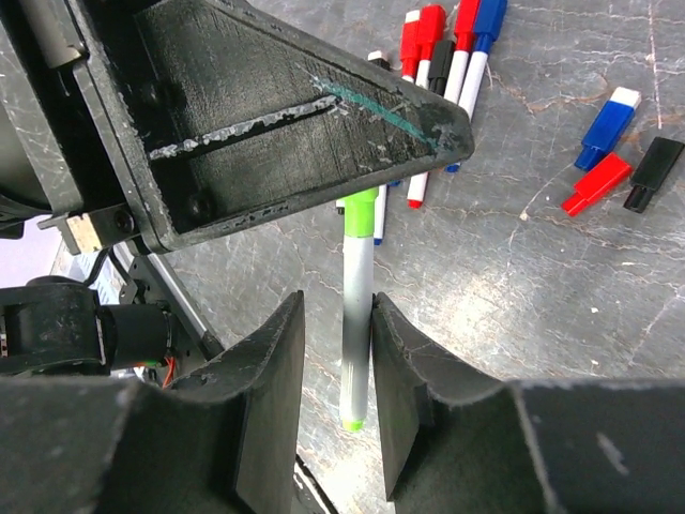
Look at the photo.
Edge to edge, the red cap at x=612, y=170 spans 0.012 metres.
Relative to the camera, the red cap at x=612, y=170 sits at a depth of 0.197 metres.
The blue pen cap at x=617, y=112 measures 0.014 metres across.
